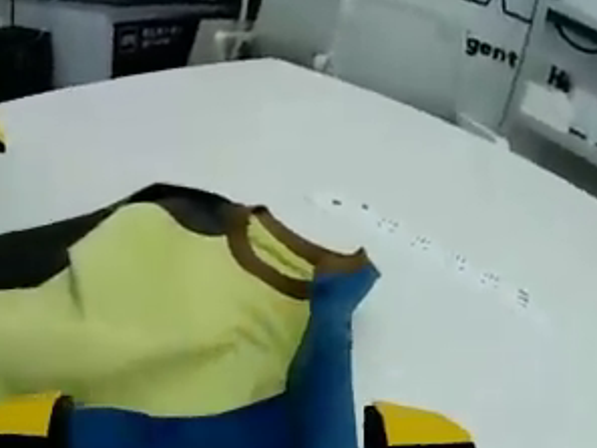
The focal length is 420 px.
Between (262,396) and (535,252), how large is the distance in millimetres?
424

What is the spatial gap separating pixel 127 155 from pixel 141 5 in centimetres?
191.0

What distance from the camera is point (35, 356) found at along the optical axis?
16.5 cm

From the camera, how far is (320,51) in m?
2.239

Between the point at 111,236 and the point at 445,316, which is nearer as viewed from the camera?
the point at 111,236

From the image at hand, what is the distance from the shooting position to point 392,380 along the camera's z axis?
0.896ft

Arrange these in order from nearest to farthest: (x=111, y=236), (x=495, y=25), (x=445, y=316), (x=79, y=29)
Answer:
(x=111, y=236) → (x=445, y=316) → (x=79, y=29) → (x=495, y=25)

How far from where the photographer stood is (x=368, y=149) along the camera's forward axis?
632 millimetres

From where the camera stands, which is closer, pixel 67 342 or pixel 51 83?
pixel 67 342

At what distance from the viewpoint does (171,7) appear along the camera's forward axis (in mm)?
2040

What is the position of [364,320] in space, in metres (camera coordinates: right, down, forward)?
(0.052, 0.073, 0.317)

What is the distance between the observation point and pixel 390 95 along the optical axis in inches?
55.58

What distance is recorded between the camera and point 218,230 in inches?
14.14

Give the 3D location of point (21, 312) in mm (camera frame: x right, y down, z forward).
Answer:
(-132, 45, 171)

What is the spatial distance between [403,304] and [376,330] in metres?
0.045

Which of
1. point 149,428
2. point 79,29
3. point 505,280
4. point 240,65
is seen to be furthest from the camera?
point 79,29

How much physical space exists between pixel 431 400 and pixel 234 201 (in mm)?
244

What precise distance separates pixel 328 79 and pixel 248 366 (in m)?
0.889

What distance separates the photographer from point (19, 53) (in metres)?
1.884

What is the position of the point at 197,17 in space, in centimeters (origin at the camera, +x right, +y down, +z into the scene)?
(-54.0, -120.7, 221.4)

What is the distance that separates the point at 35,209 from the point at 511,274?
48.7cm

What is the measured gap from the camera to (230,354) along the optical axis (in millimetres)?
256

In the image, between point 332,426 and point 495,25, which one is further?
point 495,25
